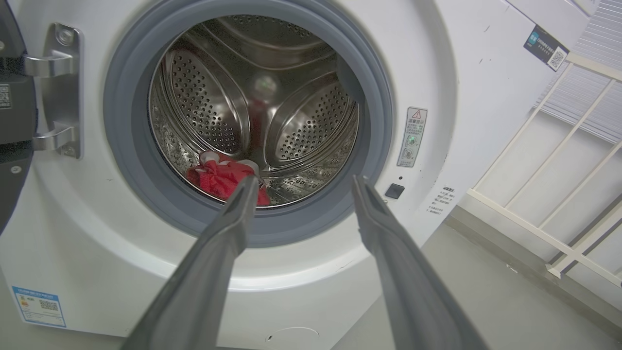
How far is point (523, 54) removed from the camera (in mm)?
259

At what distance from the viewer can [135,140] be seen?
11.31 inches

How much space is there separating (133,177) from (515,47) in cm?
47.5

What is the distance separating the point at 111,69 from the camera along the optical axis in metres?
0.237

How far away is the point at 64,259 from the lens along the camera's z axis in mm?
324

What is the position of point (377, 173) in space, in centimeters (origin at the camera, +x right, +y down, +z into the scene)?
(9.6, 0.7, 33.6)

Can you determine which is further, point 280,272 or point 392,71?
point 280,272

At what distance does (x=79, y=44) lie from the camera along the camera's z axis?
0.219 m

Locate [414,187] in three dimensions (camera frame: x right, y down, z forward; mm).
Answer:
(156, 29, 355)

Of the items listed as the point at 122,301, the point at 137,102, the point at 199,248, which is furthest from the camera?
the point at 122,301

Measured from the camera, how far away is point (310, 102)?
2.215ft

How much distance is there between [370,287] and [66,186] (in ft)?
1.591

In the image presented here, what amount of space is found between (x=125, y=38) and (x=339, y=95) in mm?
525

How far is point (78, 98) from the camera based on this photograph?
0.243 metres

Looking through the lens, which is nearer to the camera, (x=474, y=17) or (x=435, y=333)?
(x=435, y=333)

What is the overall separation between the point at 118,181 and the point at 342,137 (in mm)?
543

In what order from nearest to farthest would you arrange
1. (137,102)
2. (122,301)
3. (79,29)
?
(79,29), (137,102), (122,301)

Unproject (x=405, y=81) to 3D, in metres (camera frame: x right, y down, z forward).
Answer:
(0.112, -0.102, 0.278)

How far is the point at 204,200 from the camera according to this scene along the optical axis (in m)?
0.411

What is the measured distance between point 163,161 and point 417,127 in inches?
14.87

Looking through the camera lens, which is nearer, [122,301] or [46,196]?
[46,196]

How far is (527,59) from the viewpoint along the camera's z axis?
0.262 meters

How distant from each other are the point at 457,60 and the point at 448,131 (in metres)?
0.086
